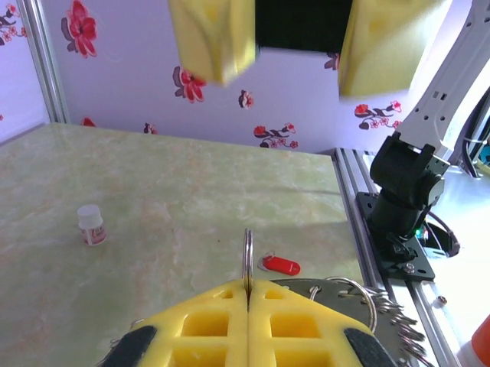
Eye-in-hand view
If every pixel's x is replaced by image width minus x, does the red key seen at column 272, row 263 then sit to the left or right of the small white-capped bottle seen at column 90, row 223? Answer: left
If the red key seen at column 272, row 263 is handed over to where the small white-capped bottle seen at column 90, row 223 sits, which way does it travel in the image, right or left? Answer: left
